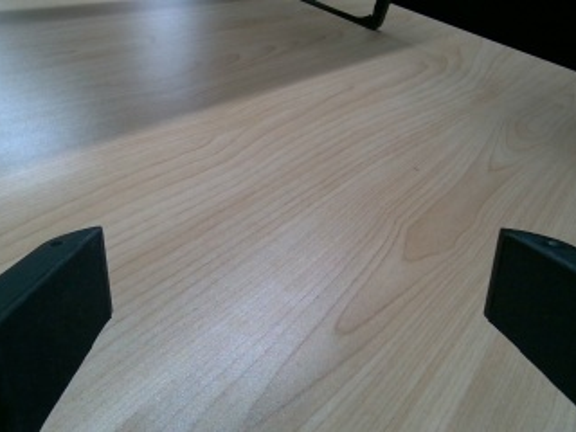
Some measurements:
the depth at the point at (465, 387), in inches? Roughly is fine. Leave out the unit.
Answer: 7
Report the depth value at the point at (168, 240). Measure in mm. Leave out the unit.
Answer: 207
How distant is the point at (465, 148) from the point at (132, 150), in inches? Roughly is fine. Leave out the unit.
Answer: 11
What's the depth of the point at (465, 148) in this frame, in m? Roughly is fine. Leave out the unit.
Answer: 0.36
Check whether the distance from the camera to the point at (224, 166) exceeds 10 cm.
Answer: yes
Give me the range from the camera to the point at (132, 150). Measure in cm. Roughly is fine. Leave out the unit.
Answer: 26
